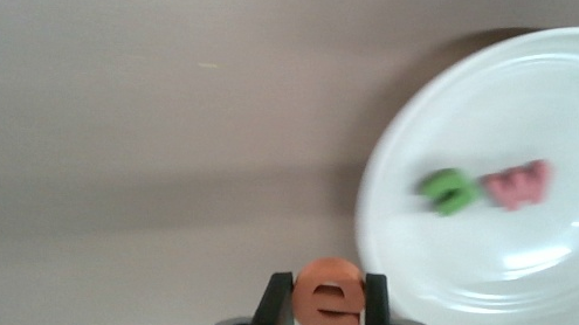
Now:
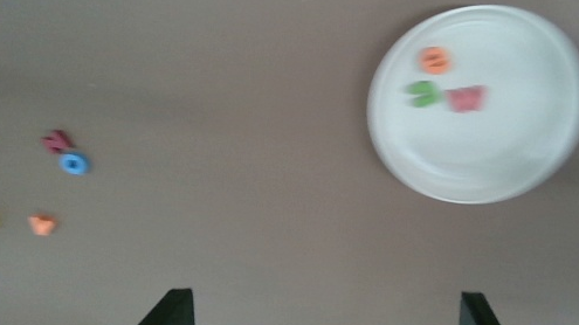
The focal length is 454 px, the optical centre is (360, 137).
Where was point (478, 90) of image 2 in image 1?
[538, 169]
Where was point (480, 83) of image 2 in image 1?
[540, 157]
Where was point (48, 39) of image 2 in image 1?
out of view
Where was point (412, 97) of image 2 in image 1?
[428, 200]
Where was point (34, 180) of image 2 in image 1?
out of view
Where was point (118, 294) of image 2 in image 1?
out of view
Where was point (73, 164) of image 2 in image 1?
out of view
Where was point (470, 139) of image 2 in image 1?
[531, 245]
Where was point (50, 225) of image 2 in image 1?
out of view
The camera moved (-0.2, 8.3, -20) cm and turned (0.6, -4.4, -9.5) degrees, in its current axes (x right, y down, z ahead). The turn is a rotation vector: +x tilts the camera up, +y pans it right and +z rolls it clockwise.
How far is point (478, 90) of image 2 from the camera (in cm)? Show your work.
In image 1: (538, 169)
Lens distortion: small
With the camera's turn undone = (538, 169) rotated by (-0.6, 4.4, 9.5) degrees = (571, 208)
Shift in y = 208 - 90 = 118 px
Pixels from centre = 208 - 137 = 71 px
Depth = (focal length · move down - pixels from centre · move ahead) / shift = (454 · 8.3 - 71 · (-20)) / 118 = (3768.2 - (-1420)) / 118 = 5188.2 / 118 = 44.0 cm
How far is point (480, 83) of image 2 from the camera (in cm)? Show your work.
In image 1: (540, 157)
Lens distortion: small
With the camera's turn undone = (540, 157) rotated by (-0.6, 4.4, 9.5) degrees = (575, 196)
Shift in y = 196 - 83 = 113 px
Pixels from centre = 196 - 137 = 59 px
Depth = (focal length · move down - pixels from centre · move ahead) / shift = (454 · 8.3 - 59 · (-20)) / 113 = (3768.2 - (-1180)) / 113 = 4948.2 / 113 = 43.8 cm
